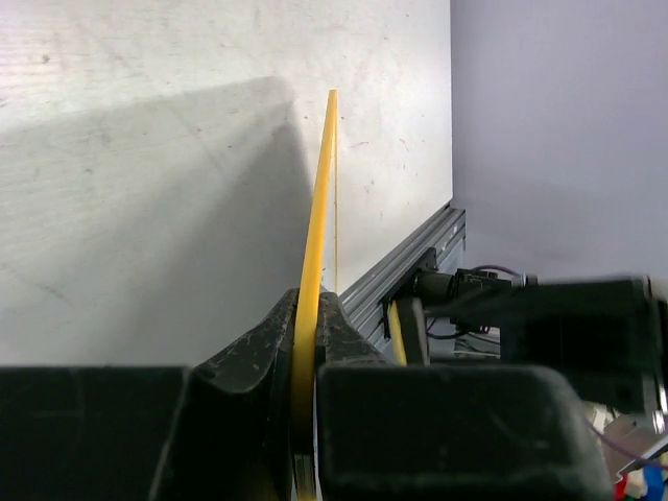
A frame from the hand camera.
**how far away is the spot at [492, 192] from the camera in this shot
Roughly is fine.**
0.80 m from the camera.

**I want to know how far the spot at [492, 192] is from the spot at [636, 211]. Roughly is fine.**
It comes to 0.24 m.

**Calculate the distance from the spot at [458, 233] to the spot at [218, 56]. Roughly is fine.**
Looks like 0.67 m.

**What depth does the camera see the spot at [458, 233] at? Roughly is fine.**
Estimated at 0.84 m.

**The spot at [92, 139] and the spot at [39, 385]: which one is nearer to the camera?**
The spot at [39, 385] is closer.

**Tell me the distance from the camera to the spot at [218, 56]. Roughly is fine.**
I'd estimate 0.29 m.

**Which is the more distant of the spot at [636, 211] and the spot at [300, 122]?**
The spot at [636, 211] sits farther back.

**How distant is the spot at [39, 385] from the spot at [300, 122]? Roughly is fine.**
Close to 0.36 m.

